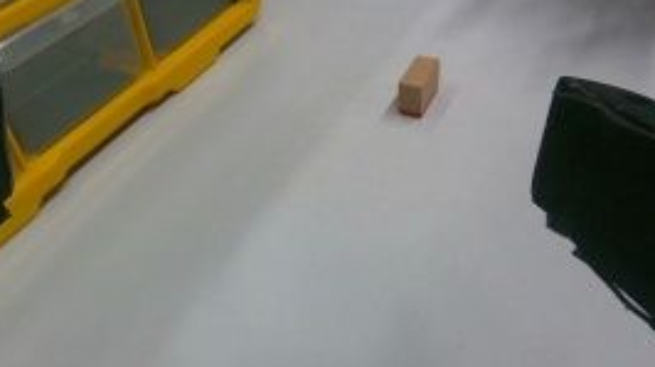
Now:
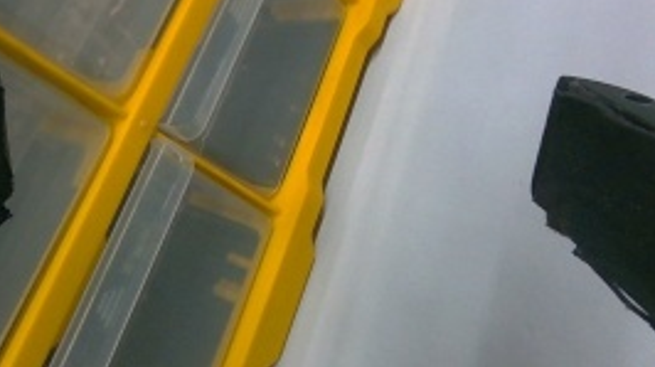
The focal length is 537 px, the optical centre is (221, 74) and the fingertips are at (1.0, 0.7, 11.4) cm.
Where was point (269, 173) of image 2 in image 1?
[34, 144]
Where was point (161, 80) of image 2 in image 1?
out of view
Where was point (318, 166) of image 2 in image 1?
[71, 156]
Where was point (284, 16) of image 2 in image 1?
[106, 62]
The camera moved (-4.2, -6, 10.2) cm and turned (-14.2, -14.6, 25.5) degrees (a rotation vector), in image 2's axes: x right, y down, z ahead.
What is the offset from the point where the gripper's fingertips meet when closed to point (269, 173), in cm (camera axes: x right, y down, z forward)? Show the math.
Same point in image 1: (34, 144)
Lens distortion: small
With the camera's turn undone = (34, 144) rotated by (14.2, 14.6, -25.5) degrees = (192, 54)
Parallax in y = 54 - 173 = -119 px
Pixels from centre = 54 - 74 = -20 px
Depth = (focal length × move down - pixels from centre × move ahead) / parallax = (537 × (-6) - (-20) × 10.2) / (-119) = (-3222 - (-204)) / (-119) = -3018 / (-119) = 25.4 cm
Right of the camera = (x - centre x) × depth / focal length = (269 - 221) × 25.4 / 537 = 2.3 cm
Down from the camera = (y - centre y) × depth / focal length = (173 - 74) × 25.4 / 537 = 4.7 cm
Offset = (right, down, depth) - fingertips = (2.3, 4.7, 25.4) - (1.0, 0.7, 11.4) = (1.3, 4.0, 14.0) cm
If I closed now, would that point be between the fingertips? no
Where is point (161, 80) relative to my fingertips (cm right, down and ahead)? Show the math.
Same point in image 1: out of view, so can't triangulate
Depth ≈ 20.1 cm
Right of the camera = (x - centre x) × depth / focal length = (161 - 221) × 20.1 / 537 = -2.2 cm
Down from the camera = (y - centre y) × depth / focal length = (80 - 74) × 20.1 / 537 = 0.2 cm
Offset = (right, down, depth) - fingertips = (-2.2, 0.2, 20.1) - (1.0, 0.7, 11.4) = (-3.2, -0.5, 8.7) cm
If I closed now, would that point be between the fingertips? no
